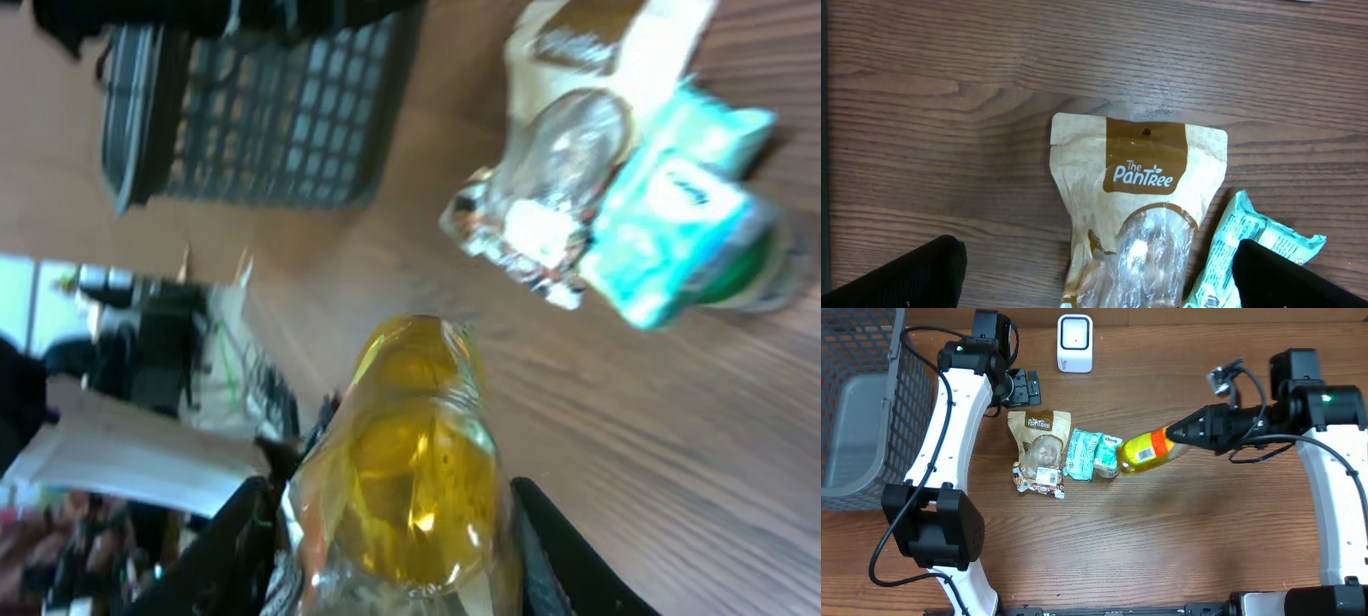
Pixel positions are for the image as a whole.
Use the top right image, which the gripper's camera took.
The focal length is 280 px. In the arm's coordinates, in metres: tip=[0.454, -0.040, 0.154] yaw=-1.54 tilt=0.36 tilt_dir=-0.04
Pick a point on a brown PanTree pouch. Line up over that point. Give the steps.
Brown PanTree pouch: at (1142, 197)
Spot straight below the gripper: (1089, 184)
Offset right in the image: about 0.044 m
Offset up in the image: about -0.013 m
Image right, in the arm's axes = (cos(yaw), sin(yaw)) = (cos(-1.54), sin(-1.54)) = (0.031, -1.000)
Image up, in the arm's axes = (-sin(yaw), cos(yaw)) = (1.000, 0.031)
Move = offset right * image right + offset up * image up = 0.044 * (0.031, -1.000) + (-0.013) * (1.000, 0.031) = (-0.012, -0.044) m
Goal = tip + move = (0.454, -0.040) + (-0.012, -0.044) = (0.442, -0.084) m
Distance to move = sqrt((-0.012)^2 + (-0.044)^2) = 0.046 m
Lined up before moving (within 0.02 m)? 0.046 >= 0.02, so no
